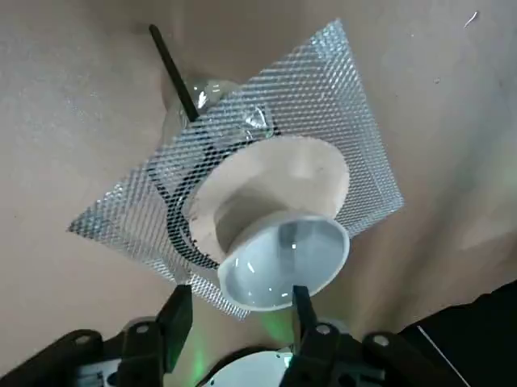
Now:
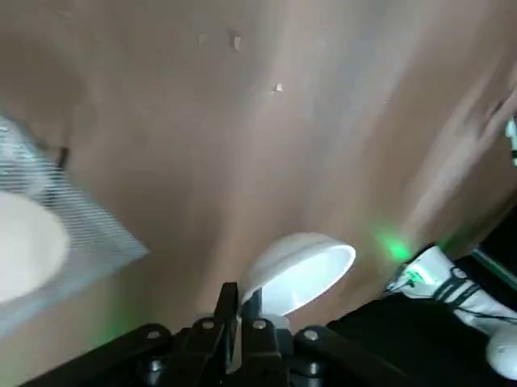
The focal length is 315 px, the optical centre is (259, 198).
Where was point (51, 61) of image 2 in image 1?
[269, 27]
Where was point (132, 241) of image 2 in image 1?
[395, 192]
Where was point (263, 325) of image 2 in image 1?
on the gripper
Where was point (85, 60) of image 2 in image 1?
[296, 19]
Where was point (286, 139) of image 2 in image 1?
[473, 81]
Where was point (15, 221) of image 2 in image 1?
[320, 172]
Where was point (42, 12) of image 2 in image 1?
out of view
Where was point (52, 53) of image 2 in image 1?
[271, 18]
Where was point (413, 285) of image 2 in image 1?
out of view
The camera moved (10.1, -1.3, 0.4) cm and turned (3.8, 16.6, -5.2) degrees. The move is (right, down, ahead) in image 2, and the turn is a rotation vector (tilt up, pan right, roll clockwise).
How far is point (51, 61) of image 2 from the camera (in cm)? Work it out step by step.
Same point in image 1: (269, 27)
Lens distortion: small
Without the rotation = (269, 27) rotated by (-3.8, -16.6, 5.2) degrees = (192, 47)
Parallax in x = 192 − 51 = 141 px
Pixels from centre = 192 − 259 = -67 px
Depth = (focal length × move right − pixels from centre × move ahead) ÷ parallax = (315 × 10.1 − (-67) × 0.4) ÷ 141 = (3181.5 − (-26.8)) ÷ 141 = 3208.3 ÷ 141 = 22.8 cm
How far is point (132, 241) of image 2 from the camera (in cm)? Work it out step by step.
Same point in image 1: (395, 192)
Lens distortion: small
Without the rotation = (395, 192) rotated by (-3.8, -16.6, 5.2) degrees = (296, 220)
Parallax in x = 296 − 132 = 164 px
Pixels from centre = 296 − 259 = 37 px
Depth = (focal length × move right − pixels from centre × move ahead) ÷ parallax = (315 × 10.1 − 37 × 0.4) ÷ 164 = (3181.5 − 14.8) ÷ 164 = 3166.7 ÷ 164 = 19.3 cm
